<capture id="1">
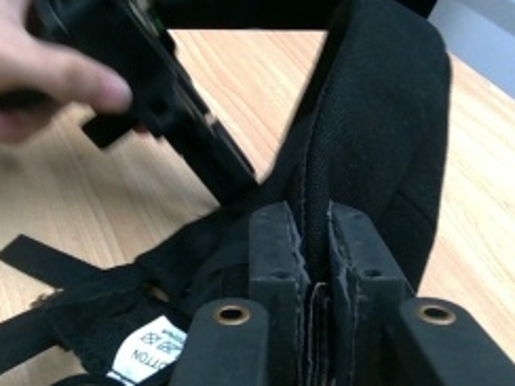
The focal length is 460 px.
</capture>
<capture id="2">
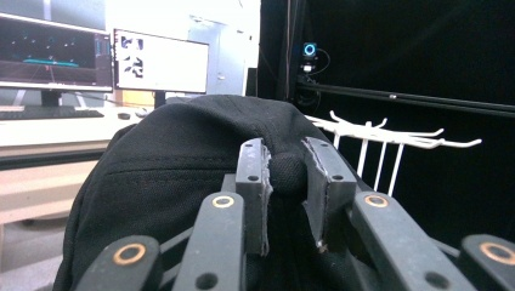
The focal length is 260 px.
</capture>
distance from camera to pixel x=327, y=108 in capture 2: 1.589 metres.
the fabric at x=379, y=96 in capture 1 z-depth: 0.145 metres.
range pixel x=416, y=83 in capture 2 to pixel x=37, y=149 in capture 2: 1.648 metres.
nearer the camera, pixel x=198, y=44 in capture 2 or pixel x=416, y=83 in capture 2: Pixel x=416, y=83 in capture 2.
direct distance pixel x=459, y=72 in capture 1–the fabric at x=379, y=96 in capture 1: 0.462 metres.
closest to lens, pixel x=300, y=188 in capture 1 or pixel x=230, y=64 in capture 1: Pixel x=300, y=188 in capture 1.
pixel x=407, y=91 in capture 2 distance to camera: 1.202 metres.
